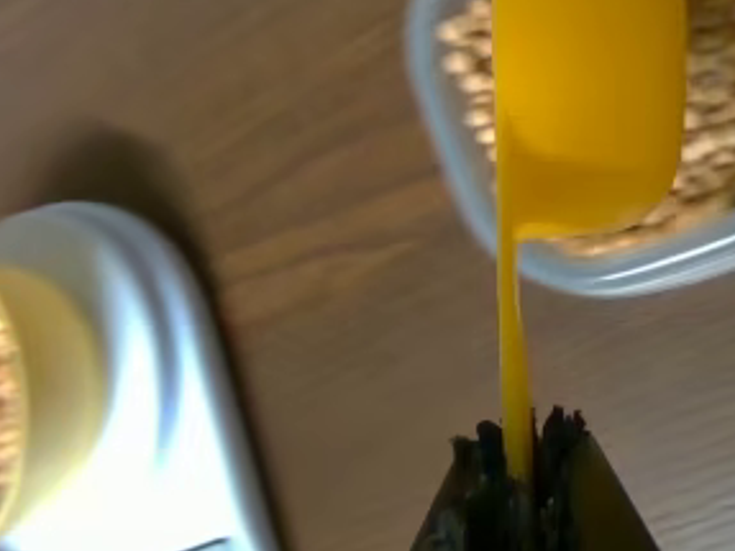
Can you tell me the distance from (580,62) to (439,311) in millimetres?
203

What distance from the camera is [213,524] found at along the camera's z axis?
342 millimetres

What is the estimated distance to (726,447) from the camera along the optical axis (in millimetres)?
256

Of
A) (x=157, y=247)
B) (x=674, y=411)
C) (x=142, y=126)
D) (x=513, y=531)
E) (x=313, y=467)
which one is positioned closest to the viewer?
(x=513, y=531)

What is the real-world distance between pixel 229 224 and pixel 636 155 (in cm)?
26.9

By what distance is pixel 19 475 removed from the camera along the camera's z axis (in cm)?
31.0

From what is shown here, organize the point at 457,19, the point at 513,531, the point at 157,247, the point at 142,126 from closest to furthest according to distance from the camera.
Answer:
the point at 513,531, the point at 457,19, the point at 157,247, the point at 142,126

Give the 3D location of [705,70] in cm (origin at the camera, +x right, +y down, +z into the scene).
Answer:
(9.3, -5.6, 21.4)

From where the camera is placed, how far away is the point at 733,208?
0.646ft

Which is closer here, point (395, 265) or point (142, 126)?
point (395, 265)

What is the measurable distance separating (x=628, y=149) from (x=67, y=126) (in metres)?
0.360

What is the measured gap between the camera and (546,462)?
0.286 ft

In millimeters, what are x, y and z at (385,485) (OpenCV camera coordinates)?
(8, 79, 325)

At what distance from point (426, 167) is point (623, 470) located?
0.429ft

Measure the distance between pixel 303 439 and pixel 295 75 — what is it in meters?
0.148

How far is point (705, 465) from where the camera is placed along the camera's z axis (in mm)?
260

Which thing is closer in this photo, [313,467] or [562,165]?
[562,165]

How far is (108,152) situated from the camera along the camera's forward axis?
408 millimetres

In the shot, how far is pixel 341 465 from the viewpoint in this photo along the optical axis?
336mm

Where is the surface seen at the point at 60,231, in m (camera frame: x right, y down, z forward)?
(-0.124, -0.019, 0.365)

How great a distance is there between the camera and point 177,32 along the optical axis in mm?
387

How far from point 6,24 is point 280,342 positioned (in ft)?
0.779

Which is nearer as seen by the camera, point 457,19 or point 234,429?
point 457,19
